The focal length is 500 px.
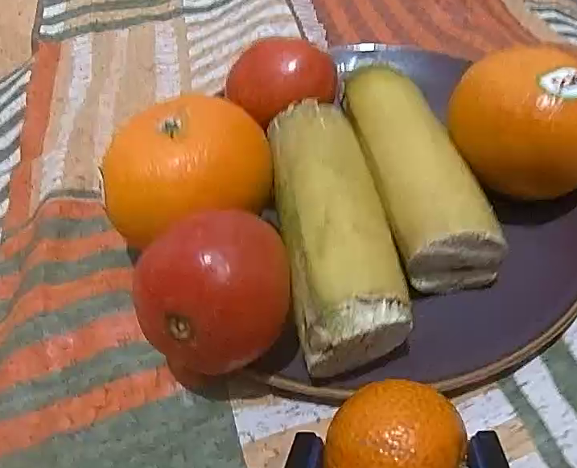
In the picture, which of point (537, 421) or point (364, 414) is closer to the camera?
point (364, 414)

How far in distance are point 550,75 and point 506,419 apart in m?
0.122

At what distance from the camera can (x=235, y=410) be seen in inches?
5.86

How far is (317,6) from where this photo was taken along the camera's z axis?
0.336 meters

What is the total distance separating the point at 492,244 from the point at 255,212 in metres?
0.081

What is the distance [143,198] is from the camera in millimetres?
157

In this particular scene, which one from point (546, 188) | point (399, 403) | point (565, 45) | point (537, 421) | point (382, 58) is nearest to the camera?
point (399, 403)

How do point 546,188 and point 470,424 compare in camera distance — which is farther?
point 546,188

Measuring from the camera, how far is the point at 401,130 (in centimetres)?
18.6

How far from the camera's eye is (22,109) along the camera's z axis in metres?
0.295

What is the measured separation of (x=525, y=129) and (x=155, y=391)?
6.18 inches

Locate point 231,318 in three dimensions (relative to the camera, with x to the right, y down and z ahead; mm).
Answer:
(-15, 21, 128)

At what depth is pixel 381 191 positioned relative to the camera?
6.87 inches

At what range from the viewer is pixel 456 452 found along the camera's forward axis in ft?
0.329

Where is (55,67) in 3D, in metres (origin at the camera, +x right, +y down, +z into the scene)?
(-0.173, -0.125, 0.319)

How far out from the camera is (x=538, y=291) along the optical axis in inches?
6.15

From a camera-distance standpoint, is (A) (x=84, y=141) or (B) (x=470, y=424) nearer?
(B) (x=470, y=424)

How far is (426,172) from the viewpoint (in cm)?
16.9

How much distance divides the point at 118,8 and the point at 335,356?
35.1cm

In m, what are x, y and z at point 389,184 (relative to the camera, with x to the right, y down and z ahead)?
(0.035, -0.018, 0.172)

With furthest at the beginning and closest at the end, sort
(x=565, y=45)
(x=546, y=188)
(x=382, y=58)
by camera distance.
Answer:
(x=565, y=45)
(x=382, y=58)
(x=546, y=188)

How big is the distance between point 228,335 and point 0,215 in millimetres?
185

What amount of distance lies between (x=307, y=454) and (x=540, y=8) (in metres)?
0.444
